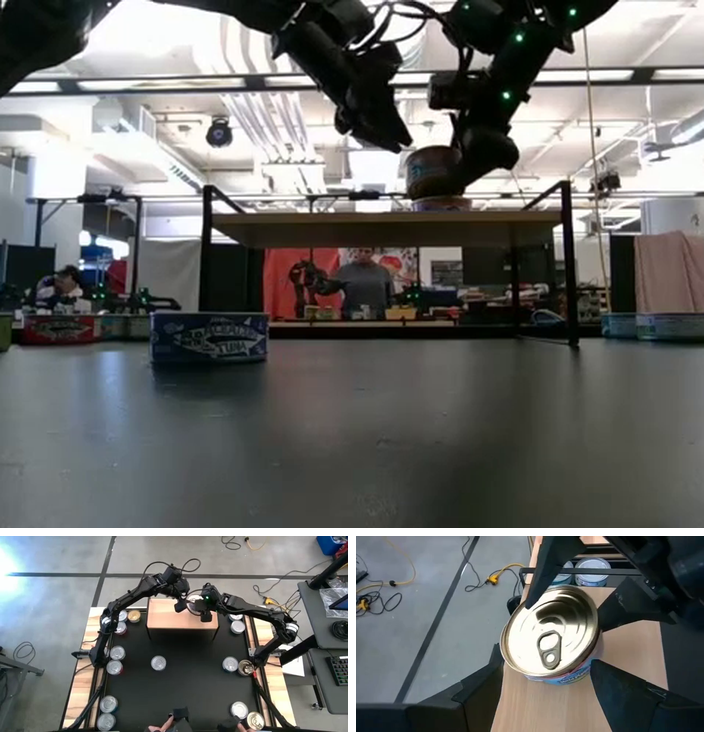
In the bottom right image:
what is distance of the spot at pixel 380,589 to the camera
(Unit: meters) I'd say 1.924 meters.
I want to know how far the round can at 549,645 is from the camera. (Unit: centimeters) Estimated at 14.1 centimeters.
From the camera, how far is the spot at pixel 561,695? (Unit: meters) 0.210 meters from the camera.
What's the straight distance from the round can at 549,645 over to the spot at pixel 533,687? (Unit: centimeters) approx 9.7 centimeters
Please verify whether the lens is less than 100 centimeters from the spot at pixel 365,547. no
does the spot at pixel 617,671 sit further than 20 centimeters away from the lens no
